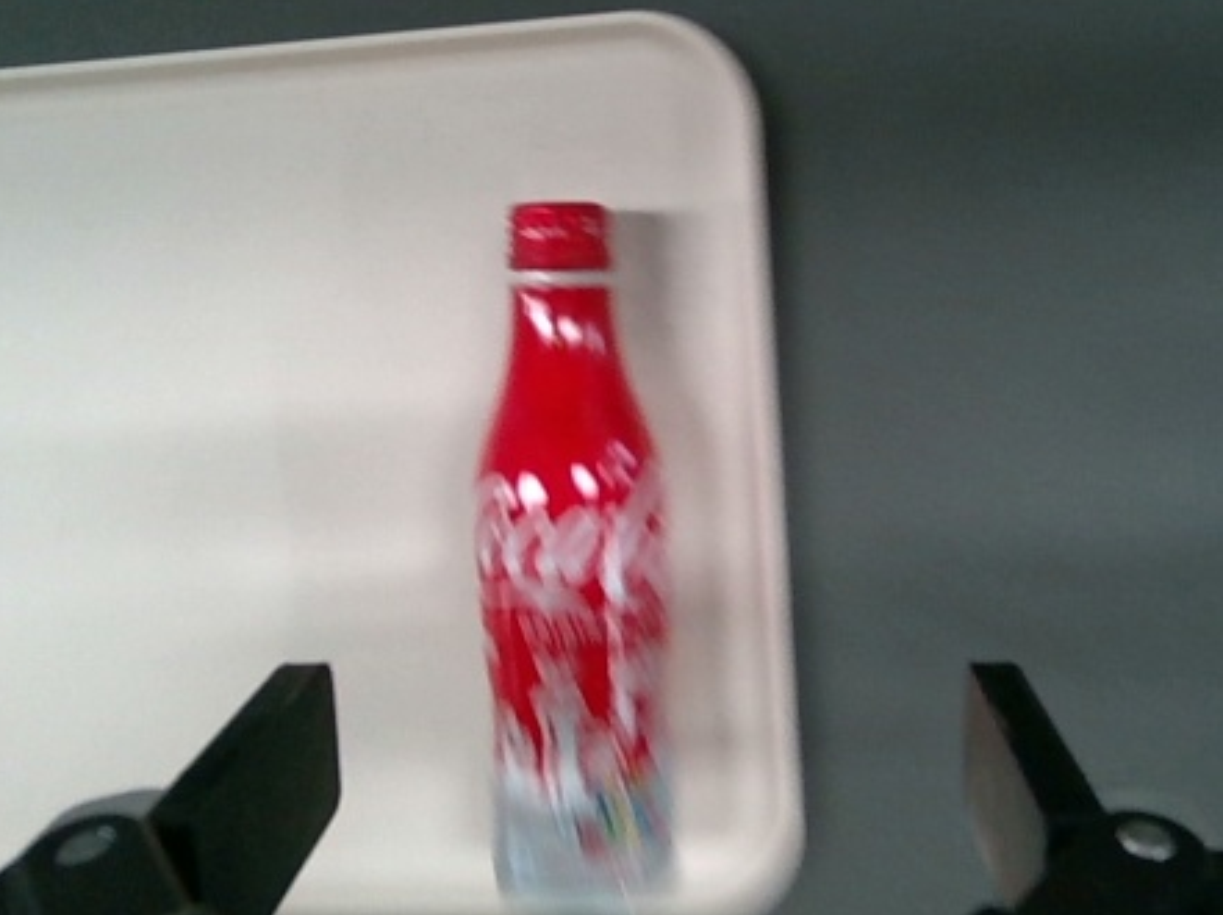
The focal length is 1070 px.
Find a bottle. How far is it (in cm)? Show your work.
Location: (572, 544)
Edges: (569, 203), (576, 896)
Span in the image = √((576 − 569)² + (896 − 203)²) = 693 px
Real span ≈ 19.2 cm
Distance = focal length × real span ÷ span in the image = 1070 × 19.2 ÷ 693 = 29.6 cm
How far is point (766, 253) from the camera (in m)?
0.316
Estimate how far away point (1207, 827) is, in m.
0.311
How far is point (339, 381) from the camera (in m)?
0.329
